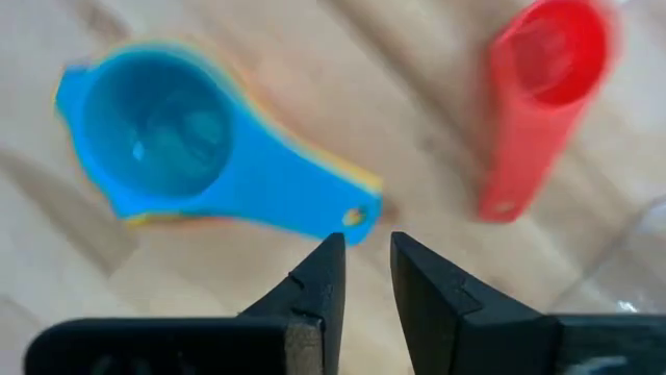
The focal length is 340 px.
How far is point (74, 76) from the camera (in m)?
0.134
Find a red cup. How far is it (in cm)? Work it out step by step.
Pixel: (554, 50)
Edges: (492, 81), (572, 129)
Size in pixels = sqrt((572 - 492)**2 + (129 - 81)**2) = 93 px
Actual size ~ 5.4 cm
Depth = focal length * actual size / size in pixels = 340 * 5.4 / 93 = 19.7 cm
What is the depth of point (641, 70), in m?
0.213
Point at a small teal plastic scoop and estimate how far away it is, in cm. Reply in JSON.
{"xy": [183, 155], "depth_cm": 16.3}
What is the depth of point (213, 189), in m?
0.144
